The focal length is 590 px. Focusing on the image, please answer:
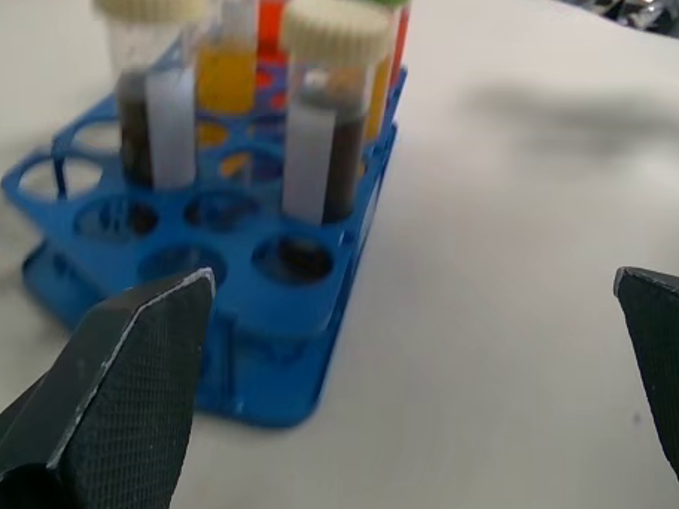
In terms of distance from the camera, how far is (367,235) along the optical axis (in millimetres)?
280

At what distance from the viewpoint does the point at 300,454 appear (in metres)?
0.187

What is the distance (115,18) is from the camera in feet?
0.611

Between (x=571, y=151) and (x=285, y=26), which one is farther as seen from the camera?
(x=571, y=151)

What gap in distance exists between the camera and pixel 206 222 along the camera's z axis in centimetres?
21.7

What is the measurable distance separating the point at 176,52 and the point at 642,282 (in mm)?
167

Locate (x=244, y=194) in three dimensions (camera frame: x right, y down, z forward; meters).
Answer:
(-0.036, -0.023, 0.227)

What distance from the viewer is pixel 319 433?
7.63 inches

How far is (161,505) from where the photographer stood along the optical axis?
0.077m

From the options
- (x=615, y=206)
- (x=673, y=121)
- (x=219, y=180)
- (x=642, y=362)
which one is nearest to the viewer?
(x=642, y=362)

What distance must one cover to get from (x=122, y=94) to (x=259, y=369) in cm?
10.8

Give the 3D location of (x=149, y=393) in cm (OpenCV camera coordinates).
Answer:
(-2.4, 1.8, 7.6)

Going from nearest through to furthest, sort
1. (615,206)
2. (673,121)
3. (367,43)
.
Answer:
(367,43)
(615,206)
(673,121)

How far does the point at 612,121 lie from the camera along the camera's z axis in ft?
1.427

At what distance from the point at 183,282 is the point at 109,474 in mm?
32

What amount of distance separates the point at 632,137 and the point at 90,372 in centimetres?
43.8

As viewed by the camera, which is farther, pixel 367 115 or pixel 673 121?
pixel 673 121

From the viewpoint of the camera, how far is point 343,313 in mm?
240

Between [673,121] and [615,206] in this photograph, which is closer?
[615,206]

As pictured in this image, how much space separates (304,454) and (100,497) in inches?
5.15

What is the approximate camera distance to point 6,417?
0.205ft

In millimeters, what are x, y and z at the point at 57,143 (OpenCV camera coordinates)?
(-109, -43, 227)

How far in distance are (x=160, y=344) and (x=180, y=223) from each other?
133mm
